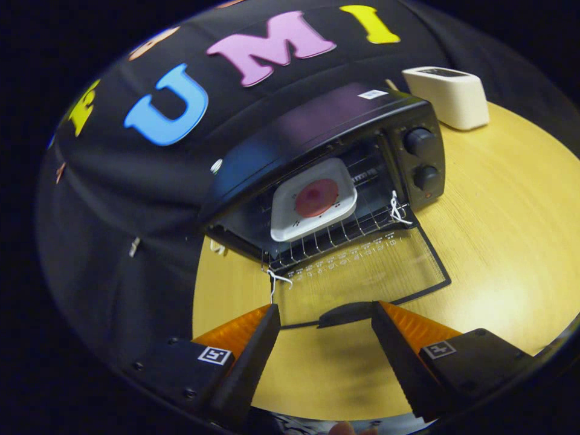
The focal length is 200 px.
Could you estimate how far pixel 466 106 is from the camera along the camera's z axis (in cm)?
21.1

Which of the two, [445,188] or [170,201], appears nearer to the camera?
[445,188]

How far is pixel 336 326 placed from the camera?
9.99 inches

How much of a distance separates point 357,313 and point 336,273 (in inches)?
3.35

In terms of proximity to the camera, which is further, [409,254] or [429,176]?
[409,254]

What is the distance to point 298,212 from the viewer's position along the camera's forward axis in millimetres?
314

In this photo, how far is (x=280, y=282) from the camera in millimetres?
372

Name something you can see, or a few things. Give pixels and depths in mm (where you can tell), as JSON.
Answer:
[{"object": "small white rectangular sticker", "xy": [372, 93], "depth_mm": 198}, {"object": "black door handle", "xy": [345, 314], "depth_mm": 256}, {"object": "lowered glass oven door", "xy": [368, 274]}, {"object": "black metal toaster oven", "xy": [321, 132], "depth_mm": 194}]

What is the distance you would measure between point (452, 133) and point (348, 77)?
43.9cm

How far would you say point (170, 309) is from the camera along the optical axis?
0.662 m

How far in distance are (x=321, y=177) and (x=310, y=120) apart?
124 millimetres

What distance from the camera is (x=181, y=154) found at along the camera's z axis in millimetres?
662

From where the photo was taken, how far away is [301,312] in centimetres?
30.5

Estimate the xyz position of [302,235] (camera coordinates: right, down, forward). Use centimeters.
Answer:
(1.8, 2.9, 28.2)

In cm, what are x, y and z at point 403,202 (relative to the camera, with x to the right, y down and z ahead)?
(15.9, -2.7, 24.6)

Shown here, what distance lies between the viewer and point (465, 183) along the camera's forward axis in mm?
232

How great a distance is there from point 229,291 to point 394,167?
47.5 cm

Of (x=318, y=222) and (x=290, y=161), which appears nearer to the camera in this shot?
(x=290, y=161)
